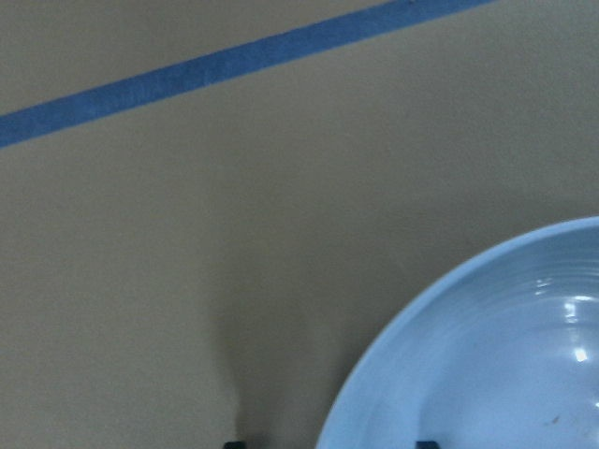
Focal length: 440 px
What's the 3D distance the spot at pixel (29, 201) to the spot at pixel (43, 240)? Use a full sentence.
=> The distance of the spot at pixel (29, 201) from the spot at pixel (43, 240) is about 0.014 m.
What's the 3D distance the spot at pixel (147, 262) to the spot at pixel (336, 357)? Use a full sentence.
=> The distance of the spot at pixel (147, 262) from the spot at pixel (336, 357) is about 0.075 m.
What's the 3D distance the spot at pixel (421, 383) to the spot at pixel (535, 17)? Use a full sentence.
=> The distance of the spot at pixel (421, 383) from the spot at pixel (535, 17) is about 0.137 m.
In this picture, how far from the camera is the spot at pixel (535, 17)? Use a full sentence.
=> The z-distance from the camera to the spot at pixel (535, 17) is 0.156 m.
